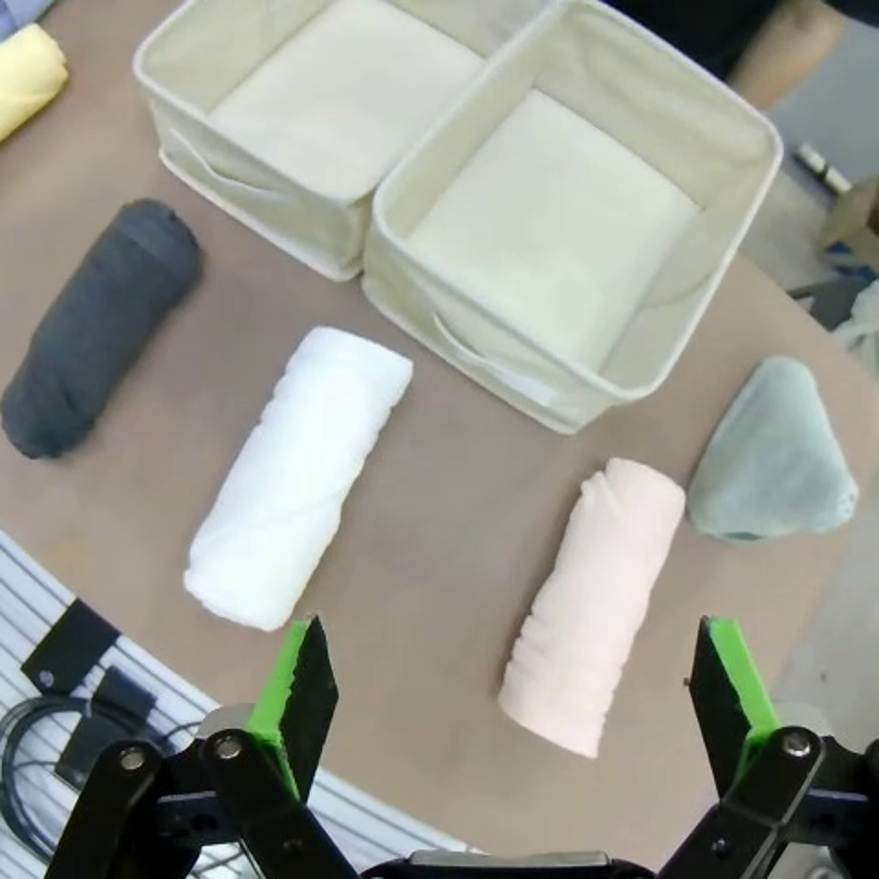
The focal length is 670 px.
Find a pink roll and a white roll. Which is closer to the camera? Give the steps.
Pink roll: pixel (574, 649), depth ≈ 47.9 cm
White roll: pixel (268, 530), depth ≈ 41.6 cm
Compare the depths: 41.6 < 47.9
Answer: white roll
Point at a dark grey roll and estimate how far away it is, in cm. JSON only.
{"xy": [141, 266], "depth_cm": 41.3}
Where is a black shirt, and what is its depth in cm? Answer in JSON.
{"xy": [711, 32], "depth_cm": 55.3}
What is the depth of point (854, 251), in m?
1.613
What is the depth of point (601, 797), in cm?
52.6
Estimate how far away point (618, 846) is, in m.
0.525
